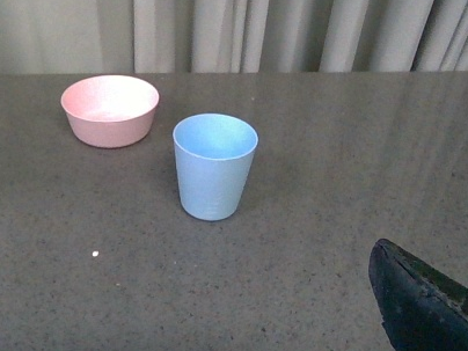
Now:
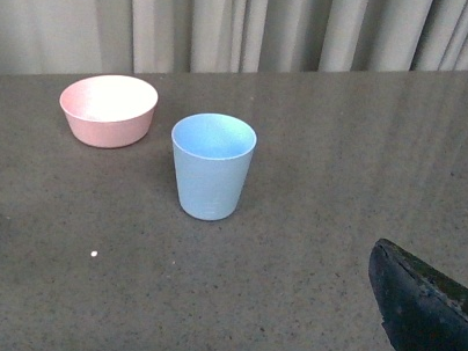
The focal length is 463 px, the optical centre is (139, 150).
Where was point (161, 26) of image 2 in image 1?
[162, 26]
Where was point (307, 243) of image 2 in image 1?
[308, 244]
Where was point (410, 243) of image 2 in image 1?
[411, 244]
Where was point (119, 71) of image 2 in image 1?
[120, 71]
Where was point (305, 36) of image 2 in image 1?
[306, 36]
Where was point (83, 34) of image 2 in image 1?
[85, 33]
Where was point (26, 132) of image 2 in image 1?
[27, 132]
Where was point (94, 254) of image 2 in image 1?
[95, 254]
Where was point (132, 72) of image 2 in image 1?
[133, 72]
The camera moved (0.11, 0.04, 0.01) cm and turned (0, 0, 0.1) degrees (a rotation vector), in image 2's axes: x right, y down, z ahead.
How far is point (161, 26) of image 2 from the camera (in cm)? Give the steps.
Same point in image 1: (162, 26)
Lens distortion: small
Without the rotation = (162, 26) rotated by (0, 0, -0.1) degrees = (162, 26)
Shift in x = 162 - 161 = 1 px, too small to triangulate
Estimated depth ≈ 68.6 cm
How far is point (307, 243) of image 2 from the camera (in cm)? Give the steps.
Same point in image 1: (308, 244)
Lens distortion: small
Without the rotation = (308, 244) rotated by (0, 0, -0.1) degrees = (308, 244)
Shift in x = 308 - 307 = 1 px, too small to triangulate
Estimated depth ≈ 41.8 cm
